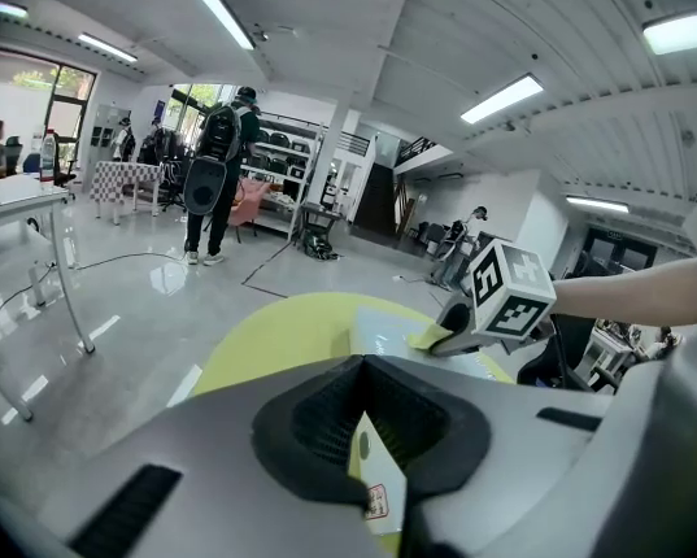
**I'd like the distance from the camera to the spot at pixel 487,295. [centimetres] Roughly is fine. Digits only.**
18

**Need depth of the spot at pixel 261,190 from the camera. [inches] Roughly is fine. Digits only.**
100

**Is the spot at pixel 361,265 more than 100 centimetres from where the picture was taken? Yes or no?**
Yes.

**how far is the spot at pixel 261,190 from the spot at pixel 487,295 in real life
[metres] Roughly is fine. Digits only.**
3.04

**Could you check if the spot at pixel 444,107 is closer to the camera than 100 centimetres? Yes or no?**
No.

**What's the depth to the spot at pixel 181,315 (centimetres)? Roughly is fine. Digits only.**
107

